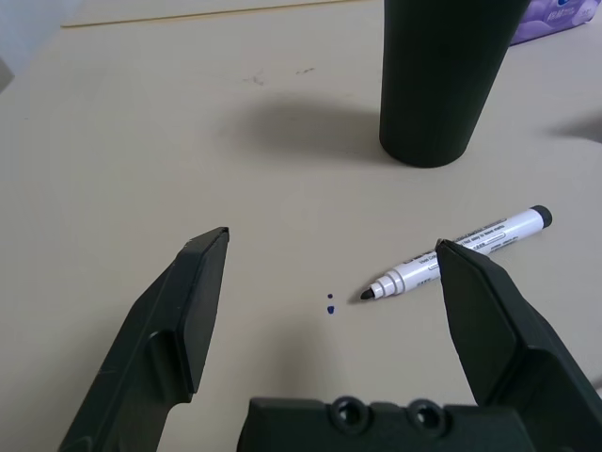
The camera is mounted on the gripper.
Q1. In this image, is pixel (293, 104) over 500 mm away from the camera?
A: Yes B: No
A1. B: No

Q2. Am I right that pixel (204, 88) is closer to the camera than pixel (243, 283), or not?
A: No B: Yes
A2. A: No

Q3. Distance of pixel (44, 53) from camera < 800 mm?
A: No B: Yes
A3. B: Yes

Q4. Depth of pixel (400, 39) from the viewer?
A: 52 mm B: 100 mm C: 27 mm D: 192 mm
A4. D: 192 mm

Q5. Say the depth of pixel (120, 137).
A: 560 mm B: 307 mm
A5. B: 307 mm

Q6. How far from pixel (449, 193) is pixel (44, 53)?
A: 273 mm B: 502 mm
A6. B: 502 mm

Q7. Could you estimate how far pixel (449, 193) is from the camera?
A: 54 mm B: 26 mm C: 236 mm D: 113 mm
A7. C: 236 mm

Q8. need distance pixel (243, 283) to pixel (400, 39)
A: 90 mm B: 154 mm
A8. B: 154 mm

